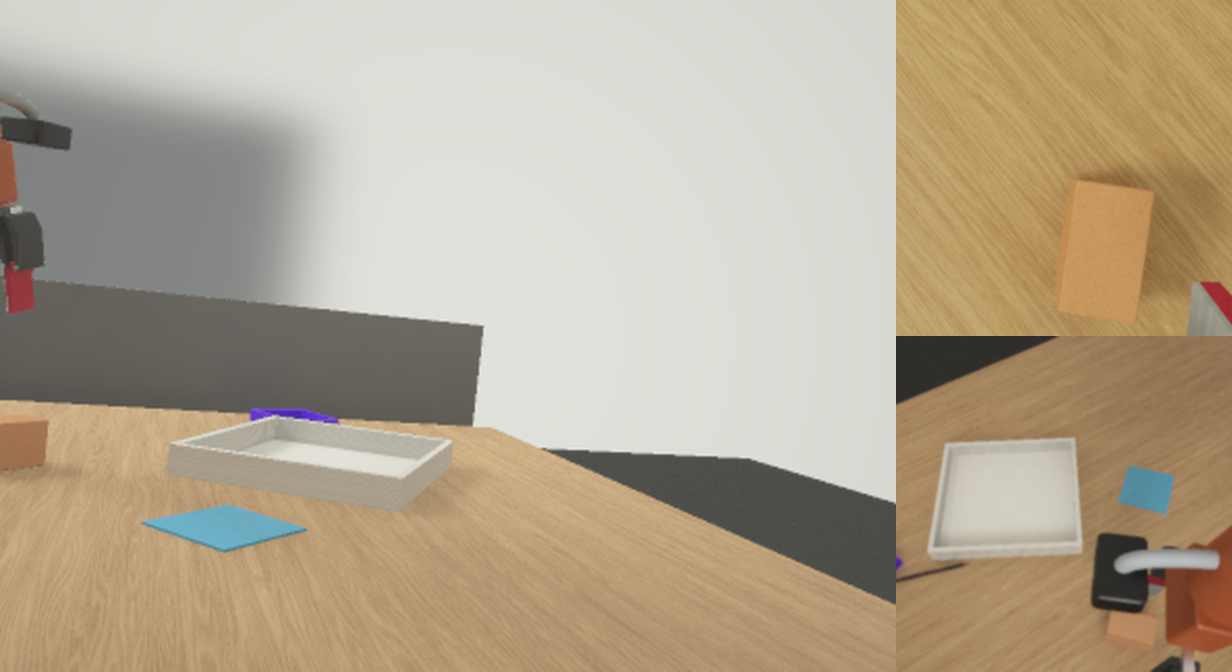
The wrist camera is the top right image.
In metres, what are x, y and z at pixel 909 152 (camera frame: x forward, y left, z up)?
(0.305, 0.096, 0.010)

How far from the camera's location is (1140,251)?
0.270 metres

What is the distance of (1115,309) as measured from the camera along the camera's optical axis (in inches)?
10.61

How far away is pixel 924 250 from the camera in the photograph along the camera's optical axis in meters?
0.306

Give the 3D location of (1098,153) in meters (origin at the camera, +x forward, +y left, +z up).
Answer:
(0.314, -0.020, 0.009)

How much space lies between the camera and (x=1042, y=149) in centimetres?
31.1

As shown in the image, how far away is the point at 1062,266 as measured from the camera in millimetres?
278

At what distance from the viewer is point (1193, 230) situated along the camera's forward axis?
318 mm

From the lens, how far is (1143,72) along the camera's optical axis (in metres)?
0.316

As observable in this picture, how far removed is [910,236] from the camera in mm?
305

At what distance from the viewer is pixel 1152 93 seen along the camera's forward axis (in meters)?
0.316
